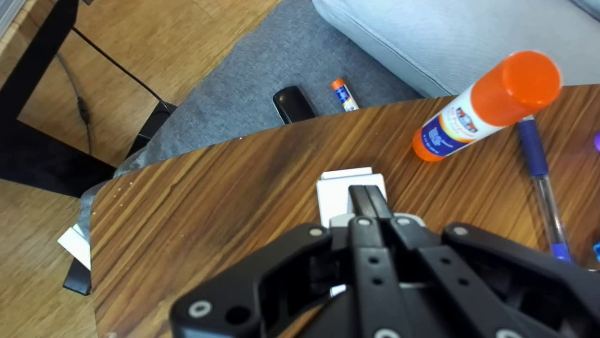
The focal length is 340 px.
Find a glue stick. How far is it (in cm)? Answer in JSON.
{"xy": [517, 89], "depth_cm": 14.3}
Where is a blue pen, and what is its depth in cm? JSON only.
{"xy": [528, 128], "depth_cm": 24.2}
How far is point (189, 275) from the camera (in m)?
0.22
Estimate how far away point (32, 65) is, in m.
0.54
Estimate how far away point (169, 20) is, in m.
1.34
